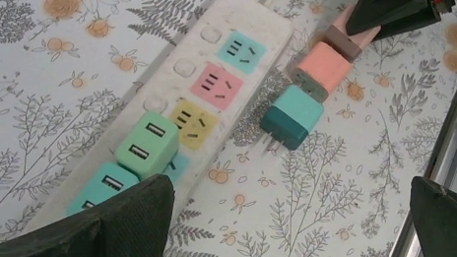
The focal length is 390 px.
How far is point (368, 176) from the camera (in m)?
0.365
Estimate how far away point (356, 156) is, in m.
0.370
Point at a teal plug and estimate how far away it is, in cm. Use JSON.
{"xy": [293, 114], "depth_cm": 33.9}
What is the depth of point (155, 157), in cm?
24.4
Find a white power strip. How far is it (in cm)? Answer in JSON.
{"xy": [236, 40], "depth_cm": 34.7}
